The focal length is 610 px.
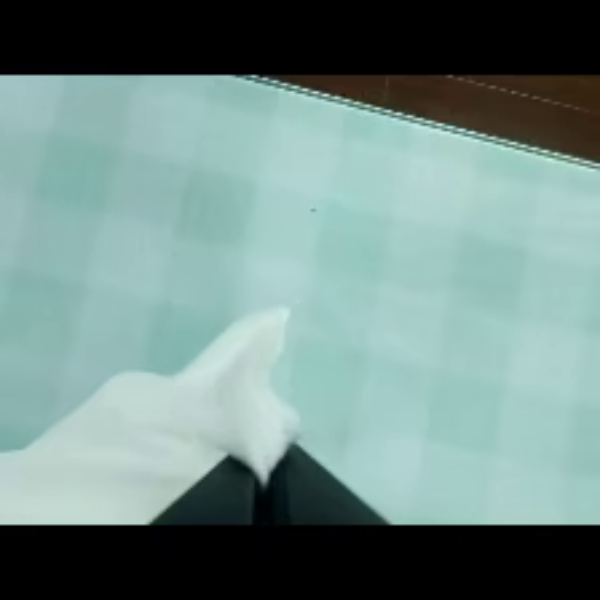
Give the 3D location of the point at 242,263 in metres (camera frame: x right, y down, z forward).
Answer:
(-0.010, -0.039, 0.340)

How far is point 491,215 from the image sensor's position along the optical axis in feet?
1.16

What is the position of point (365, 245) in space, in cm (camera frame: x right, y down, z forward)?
(5.9, -5.0, 34.6)

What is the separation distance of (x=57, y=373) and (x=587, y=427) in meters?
0.29

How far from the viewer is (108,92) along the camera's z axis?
1.135 ft

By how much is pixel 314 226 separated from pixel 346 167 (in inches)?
1.57

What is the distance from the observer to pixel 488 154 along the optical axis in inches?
14.05

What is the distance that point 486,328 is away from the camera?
1.129 feet

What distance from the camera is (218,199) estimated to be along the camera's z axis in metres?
0.34

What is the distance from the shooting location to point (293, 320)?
0.34m

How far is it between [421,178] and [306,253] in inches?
3.19

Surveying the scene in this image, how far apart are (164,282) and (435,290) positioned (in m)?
0.15

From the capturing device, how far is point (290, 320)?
338 millimetres

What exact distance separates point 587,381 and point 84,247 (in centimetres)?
28.9

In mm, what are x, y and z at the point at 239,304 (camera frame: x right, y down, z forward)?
(-11, -16, 338)

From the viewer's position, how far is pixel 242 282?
33.9 centimetres

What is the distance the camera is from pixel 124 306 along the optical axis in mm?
333

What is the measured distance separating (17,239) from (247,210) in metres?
0.13
